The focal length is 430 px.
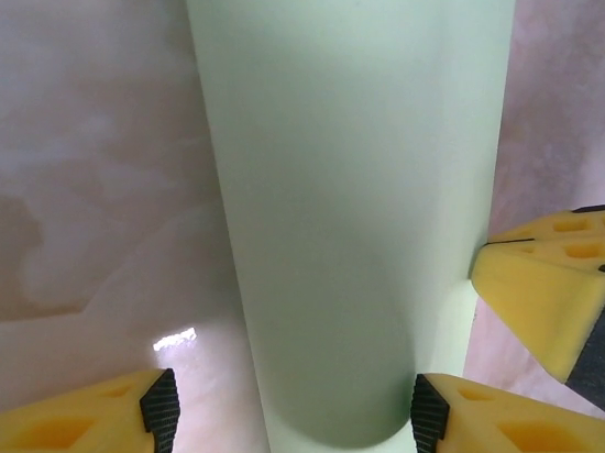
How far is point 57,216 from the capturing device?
77 mm

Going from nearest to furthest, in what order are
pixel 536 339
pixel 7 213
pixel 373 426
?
pixel 7 213 → pixel 373 426 → pixel 536 339

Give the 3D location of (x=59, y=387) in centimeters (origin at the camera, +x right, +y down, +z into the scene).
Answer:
(-4.8, 3.2, 8.3)

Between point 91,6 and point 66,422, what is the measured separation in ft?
0.23

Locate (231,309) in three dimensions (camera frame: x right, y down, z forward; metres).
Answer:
(-0.017, 0.020, 0.103)

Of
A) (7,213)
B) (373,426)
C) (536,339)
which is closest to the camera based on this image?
(7,213)

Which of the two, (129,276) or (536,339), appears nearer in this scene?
(129,276)

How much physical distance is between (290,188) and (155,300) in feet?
0.13

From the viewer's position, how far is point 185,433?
0.10 m

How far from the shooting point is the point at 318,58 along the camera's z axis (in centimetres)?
7.0

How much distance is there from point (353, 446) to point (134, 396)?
0.05m

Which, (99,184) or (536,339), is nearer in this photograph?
(99,184)

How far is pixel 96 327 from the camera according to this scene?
3.35 inches

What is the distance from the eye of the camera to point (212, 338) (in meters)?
0.10

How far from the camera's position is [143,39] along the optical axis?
79mm

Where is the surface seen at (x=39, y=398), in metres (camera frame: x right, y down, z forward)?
(-0.051, 0.033, 0.081)

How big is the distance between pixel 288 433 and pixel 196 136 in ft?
0.24

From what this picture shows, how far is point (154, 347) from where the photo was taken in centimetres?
9.4

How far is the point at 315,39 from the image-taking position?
6.9cm

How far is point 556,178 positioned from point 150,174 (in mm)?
173

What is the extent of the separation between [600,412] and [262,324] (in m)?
0.30

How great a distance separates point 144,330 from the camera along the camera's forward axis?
0.300ft
